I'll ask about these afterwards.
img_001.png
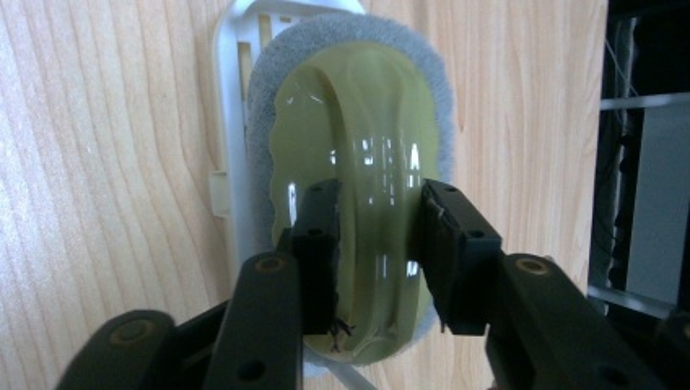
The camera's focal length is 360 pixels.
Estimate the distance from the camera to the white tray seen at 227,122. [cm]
13.5

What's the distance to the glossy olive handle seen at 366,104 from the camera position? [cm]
9.1

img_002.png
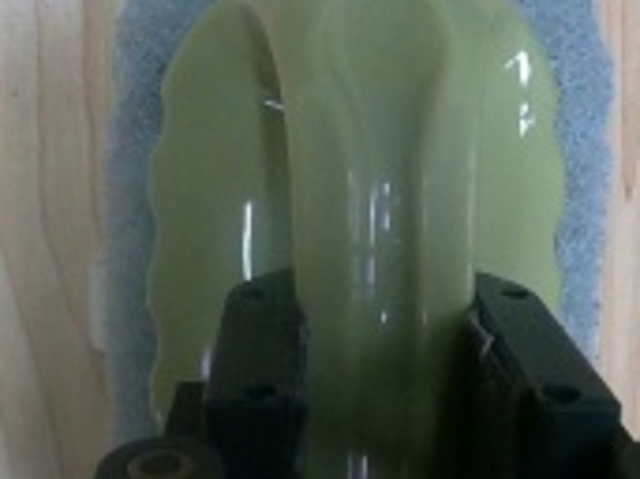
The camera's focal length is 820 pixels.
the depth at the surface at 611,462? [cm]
7.4

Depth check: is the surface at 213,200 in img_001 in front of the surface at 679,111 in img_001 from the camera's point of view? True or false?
true

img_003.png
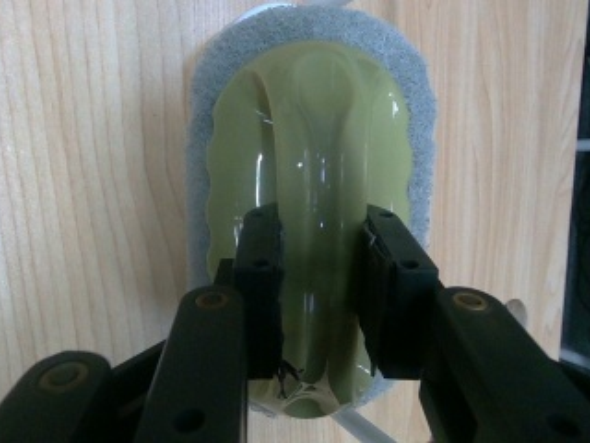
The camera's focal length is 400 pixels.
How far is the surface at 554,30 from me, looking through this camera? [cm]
31.7

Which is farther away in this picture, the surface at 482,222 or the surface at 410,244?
surface at 482,222

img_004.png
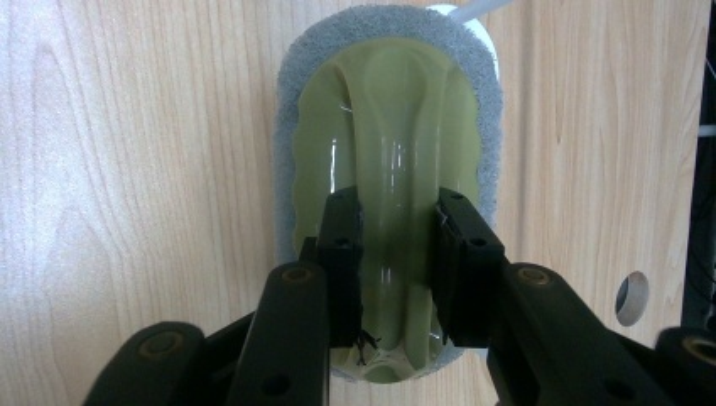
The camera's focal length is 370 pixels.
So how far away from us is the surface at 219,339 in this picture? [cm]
6.5

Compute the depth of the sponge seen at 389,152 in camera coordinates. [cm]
9.2

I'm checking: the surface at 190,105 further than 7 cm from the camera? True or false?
true

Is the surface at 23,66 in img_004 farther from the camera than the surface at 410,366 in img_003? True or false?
true

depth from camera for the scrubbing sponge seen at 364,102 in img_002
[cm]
9.3

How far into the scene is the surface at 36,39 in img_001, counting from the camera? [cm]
11.4

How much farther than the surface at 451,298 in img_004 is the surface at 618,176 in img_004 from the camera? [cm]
21.5

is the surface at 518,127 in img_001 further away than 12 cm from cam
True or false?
true

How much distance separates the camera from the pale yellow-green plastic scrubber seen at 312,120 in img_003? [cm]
9.2

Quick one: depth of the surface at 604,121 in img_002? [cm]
14.8

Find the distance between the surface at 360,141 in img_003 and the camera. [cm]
9.4

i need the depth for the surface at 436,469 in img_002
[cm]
9.2

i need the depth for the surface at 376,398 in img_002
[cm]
9.1

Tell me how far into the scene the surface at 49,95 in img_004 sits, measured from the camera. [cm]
13.6

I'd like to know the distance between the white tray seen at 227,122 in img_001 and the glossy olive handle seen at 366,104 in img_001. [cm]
6.7

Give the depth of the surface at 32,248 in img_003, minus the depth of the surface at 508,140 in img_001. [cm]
-10.8

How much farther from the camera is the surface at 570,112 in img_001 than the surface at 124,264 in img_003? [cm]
13.0

